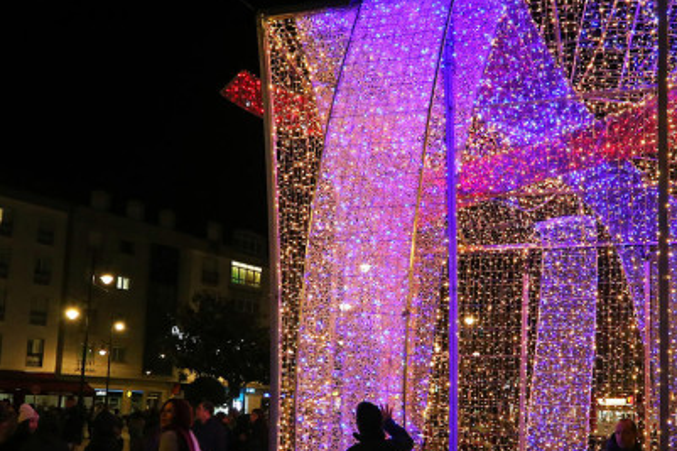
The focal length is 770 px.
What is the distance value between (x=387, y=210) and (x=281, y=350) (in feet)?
5.90

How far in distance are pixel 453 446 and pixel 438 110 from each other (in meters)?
2.90

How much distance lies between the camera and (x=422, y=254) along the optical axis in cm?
713

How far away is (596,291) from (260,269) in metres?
45.5

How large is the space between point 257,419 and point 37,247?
3450cm

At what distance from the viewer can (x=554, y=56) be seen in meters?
8.06

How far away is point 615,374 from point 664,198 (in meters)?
6.86

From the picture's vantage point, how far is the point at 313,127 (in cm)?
762

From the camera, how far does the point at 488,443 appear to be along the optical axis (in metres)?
11.3

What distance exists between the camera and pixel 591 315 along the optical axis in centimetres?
1009

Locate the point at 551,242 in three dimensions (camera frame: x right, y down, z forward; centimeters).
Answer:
(294, 25, 1052)

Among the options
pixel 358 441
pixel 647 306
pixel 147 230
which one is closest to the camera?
pixel 358 441

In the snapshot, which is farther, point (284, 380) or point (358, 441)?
point (284, 380)

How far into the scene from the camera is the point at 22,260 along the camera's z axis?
4112 cm

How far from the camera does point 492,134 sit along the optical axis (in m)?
9.38

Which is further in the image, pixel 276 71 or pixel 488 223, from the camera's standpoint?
pixel 488 223

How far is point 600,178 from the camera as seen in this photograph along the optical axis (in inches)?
378

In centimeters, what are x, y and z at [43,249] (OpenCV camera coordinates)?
(-1594, 139, 4224)

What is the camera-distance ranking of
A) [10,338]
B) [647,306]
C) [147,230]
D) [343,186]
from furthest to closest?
[147,230], [10,338], [647,306], [343,186]

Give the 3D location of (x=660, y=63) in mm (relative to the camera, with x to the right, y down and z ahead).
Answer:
(2842, -1408, 6852)

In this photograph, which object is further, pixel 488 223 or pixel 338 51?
pixel 488 223

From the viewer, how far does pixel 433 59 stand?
665cm

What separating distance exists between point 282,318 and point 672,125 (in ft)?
16.3
